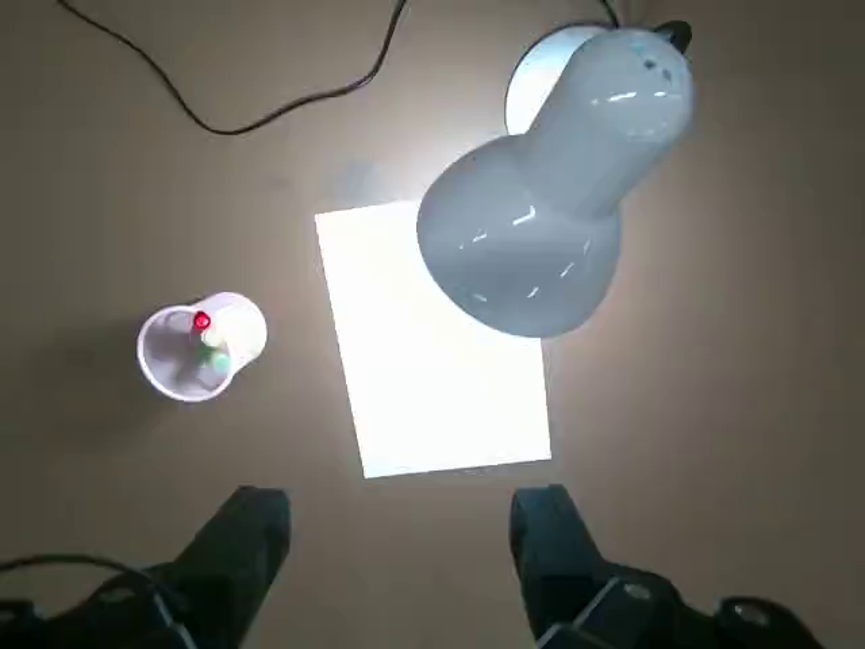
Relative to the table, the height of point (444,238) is 275 millimetres.
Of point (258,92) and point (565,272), point (258,92) is lower.
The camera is 537 millimetres above the table.
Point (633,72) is 340 millimetres above the table.
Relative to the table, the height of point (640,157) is 329 millimetres.
